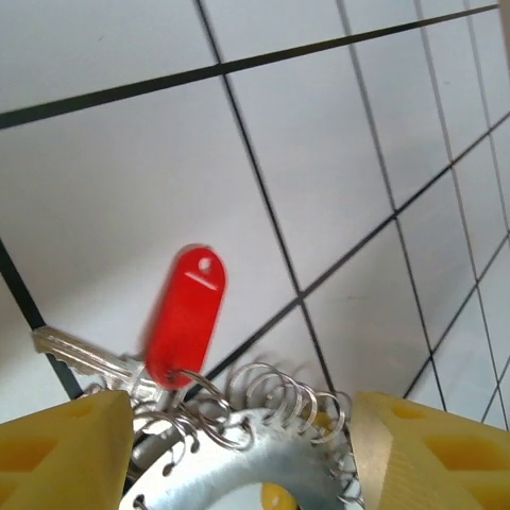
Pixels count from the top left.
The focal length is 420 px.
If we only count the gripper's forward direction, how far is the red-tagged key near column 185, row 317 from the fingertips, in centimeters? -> 4.9 cm.
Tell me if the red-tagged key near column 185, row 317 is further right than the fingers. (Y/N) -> N.
